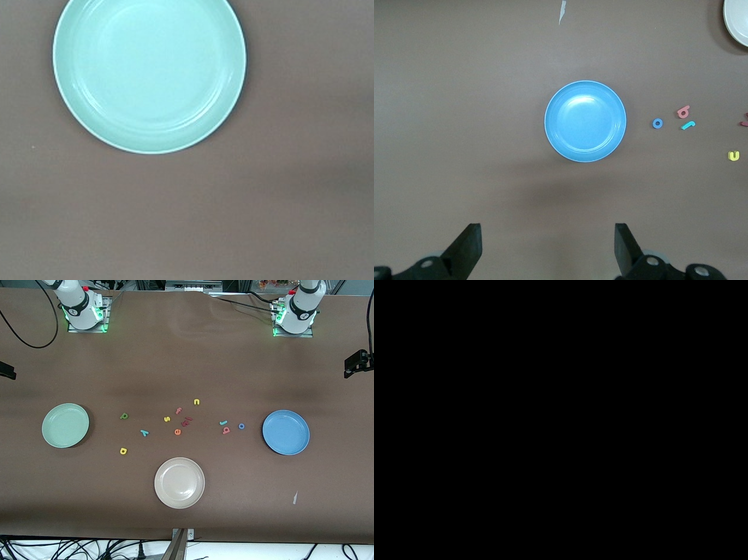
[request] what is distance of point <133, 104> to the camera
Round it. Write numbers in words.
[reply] fifty-two centimetres
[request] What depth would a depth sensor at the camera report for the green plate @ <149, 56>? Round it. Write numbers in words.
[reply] fifty centimetres
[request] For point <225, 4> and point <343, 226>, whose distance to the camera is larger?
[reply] point <343, 226>
